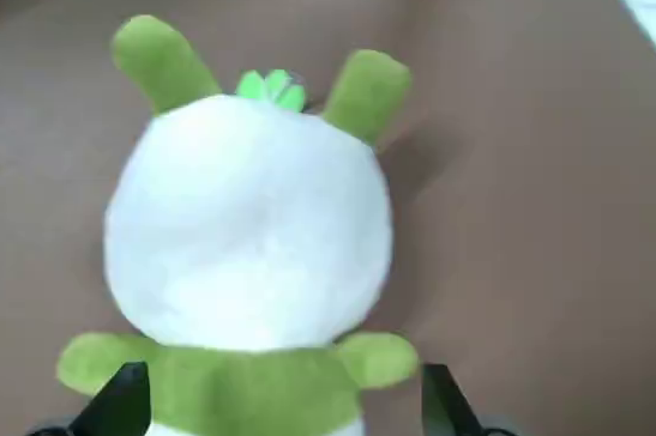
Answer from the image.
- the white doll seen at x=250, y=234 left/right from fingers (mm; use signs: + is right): -18
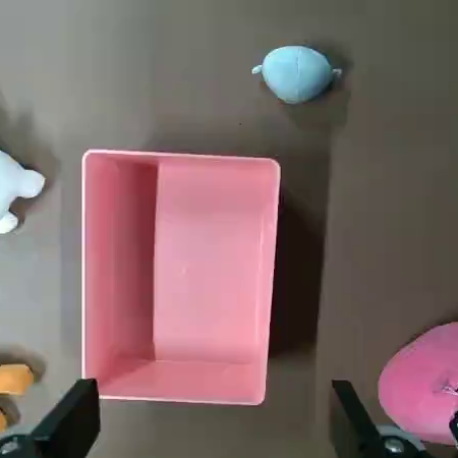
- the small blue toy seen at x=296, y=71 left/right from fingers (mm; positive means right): 81
